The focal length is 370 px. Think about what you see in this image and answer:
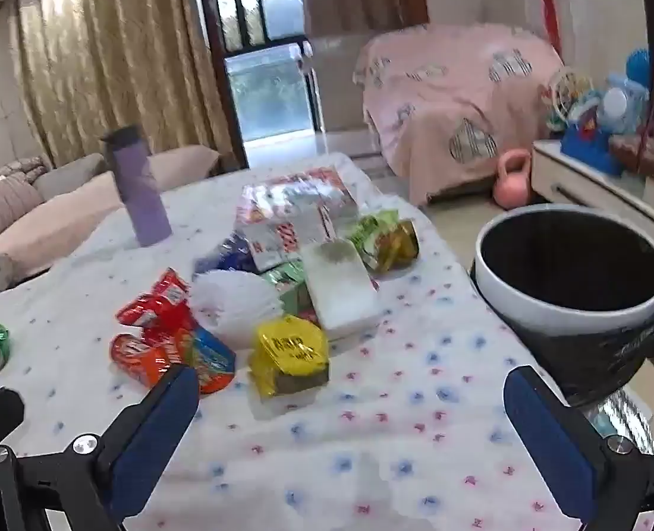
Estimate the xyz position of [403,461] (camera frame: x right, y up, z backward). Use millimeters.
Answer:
(44, -117, -192)

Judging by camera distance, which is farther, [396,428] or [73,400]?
[73,400]

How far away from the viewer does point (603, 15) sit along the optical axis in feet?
2.755

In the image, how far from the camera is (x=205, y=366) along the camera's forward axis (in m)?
0.278

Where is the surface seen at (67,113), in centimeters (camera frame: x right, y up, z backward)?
(-182.5, 103.7, -191.1)

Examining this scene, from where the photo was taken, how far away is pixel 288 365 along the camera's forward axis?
243mm

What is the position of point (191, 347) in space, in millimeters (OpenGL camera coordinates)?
(-112, -68, -284)

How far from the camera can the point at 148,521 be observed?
169 millimetres

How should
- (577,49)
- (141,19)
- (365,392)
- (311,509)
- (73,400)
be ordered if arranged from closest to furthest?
(311,509) < (365,392) < (73,400) < (577,49) < (141,19)

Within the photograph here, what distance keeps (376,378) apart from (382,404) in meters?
0.025

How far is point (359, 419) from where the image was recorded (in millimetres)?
230

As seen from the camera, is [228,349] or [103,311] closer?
[228,349]

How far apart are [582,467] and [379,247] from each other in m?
0.323

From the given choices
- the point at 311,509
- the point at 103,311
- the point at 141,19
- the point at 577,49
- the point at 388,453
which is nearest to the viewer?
the point at 311,509

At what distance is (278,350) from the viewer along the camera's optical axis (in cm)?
25.0

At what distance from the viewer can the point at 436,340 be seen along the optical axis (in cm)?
27.6

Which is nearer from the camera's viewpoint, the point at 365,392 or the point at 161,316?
the point at 365,392

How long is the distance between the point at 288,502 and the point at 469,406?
0.129m

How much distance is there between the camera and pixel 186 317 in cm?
30.9

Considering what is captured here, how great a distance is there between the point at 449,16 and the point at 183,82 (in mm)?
1777

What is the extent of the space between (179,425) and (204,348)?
0.203 metres

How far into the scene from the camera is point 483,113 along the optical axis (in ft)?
3.866

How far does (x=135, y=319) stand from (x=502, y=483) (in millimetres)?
332
